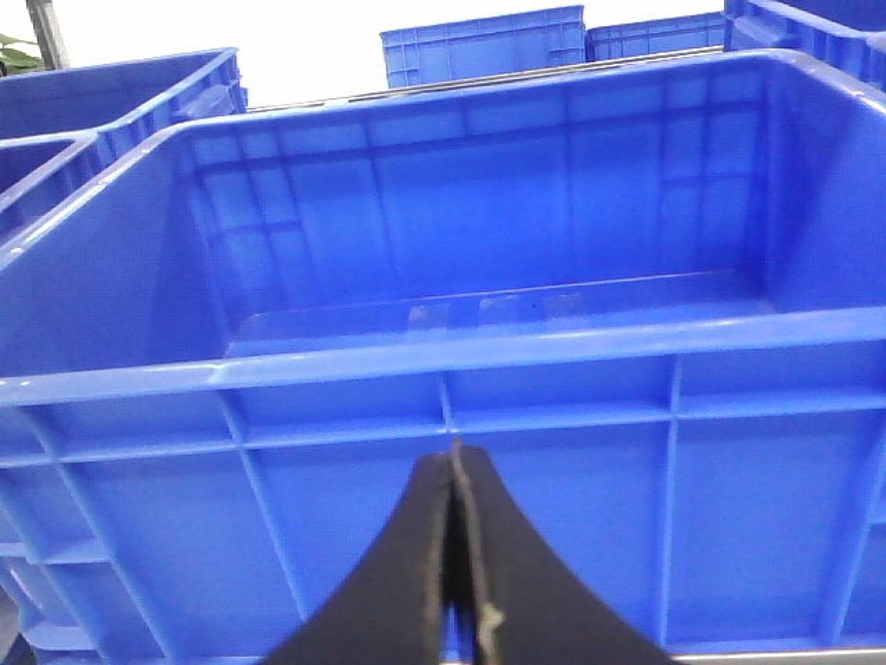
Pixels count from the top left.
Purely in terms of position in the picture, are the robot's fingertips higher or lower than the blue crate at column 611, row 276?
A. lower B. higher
A

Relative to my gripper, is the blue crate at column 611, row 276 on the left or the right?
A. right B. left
A

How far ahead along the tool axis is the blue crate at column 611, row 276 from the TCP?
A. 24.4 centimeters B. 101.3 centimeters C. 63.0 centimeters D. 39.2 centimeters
D

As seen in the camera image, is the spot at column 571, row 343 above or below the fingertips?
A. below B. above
B

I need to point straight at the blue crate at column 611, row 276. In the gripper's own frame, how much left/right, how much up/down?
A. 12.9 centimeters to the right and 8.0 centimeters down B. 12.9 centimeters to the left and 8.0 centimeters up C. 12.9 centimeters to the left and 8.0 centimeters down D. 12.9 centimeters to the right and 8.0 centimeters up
A

